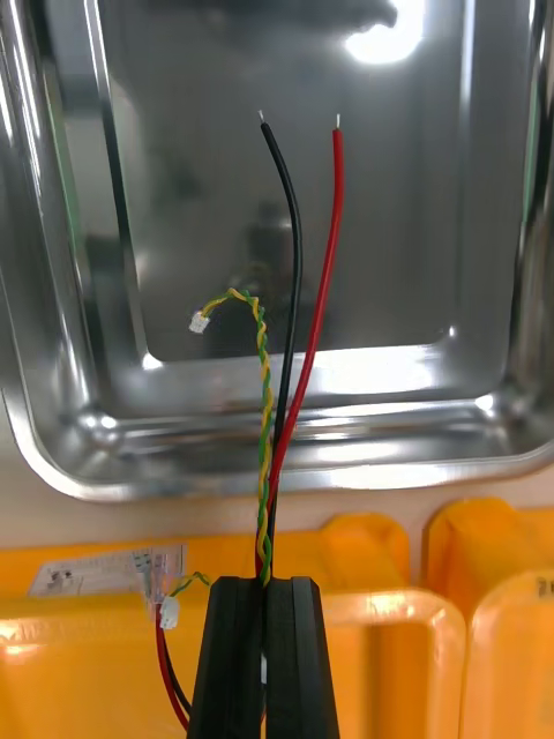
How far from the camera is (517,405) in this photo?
21.8 centimetres

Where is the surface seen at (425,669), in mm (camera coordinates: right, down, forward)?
(67, 127, 191)

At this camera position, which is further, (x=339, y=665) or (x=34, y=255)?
(x=339, y=665)

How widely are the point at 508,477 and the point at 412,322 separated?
0.270 feet

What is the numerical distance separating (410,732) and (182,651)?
129 mm

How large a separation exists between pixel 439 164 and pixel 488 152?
0.071ft

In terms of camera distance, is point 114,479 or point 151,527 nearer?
point 114,479

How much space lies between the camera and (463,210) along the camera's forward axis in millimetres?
200

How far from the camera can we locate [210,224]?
0.201 m

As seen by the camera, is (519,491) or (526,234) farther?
(519,491)

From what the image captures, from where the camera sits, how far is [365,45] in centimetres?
18.2

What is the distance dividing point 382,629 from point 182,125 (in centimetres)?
27.7

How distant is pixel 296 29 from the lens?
180mm

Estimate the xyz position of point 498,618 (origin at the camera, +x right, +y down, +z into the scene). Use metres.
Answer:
(0.092, 0.100, 0.180)

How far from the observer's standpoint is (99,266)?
0.206 m

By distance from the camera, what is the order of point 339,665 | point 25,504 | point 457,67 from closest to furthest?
point 457,67 → point 25,504 → point 339,665

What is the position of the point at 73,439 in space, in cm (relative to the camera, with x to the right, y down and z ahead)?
(-9.1, 3.3, 21.3)

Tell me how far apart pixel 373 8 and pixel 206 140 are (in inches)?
3.28

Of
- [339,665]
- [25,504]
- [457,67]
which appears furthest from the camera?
[339,665]

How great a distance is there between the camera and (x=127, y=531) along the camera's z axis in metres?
0.246

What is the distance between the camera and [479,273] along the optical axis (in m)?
0.208

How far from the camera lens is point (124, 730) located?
11.16 inches

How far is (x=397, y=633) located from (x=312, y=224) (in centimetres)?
20.4
